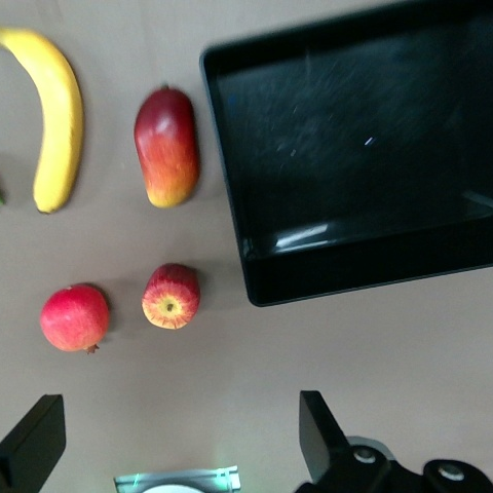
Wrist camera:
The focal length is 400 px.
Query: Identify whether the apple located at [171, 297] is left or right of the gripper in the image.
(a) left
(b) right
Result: (a)
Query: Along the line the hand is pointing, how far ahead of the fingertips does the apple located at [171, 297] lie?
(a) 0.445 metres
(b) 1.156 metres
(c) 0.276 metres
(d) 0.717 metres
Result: (c)
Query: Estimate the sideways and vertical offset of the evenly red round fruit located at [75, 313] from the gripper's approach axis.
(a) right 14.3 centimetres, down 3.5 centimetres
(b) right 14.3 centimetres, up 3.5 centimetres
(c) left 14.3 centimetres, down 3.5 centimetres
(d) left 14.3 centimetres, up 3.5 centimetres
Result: (c)
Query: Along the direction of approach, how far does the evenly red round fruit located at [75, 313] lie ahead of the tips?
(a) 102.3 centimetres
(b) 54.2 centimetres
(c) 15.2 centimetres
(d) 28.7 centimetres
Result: (d)
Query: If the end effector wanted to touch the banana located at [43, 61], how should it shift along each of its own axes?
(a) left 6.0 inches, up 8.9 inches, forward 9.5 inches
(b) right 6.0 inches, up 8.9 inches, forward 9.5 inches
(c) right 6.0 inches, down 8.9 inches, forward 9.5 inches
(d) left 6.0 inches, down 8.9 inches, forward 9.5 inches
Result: (a)
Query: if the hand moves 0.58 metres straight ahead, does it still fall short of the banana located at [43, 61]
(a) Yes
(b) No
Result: (b)
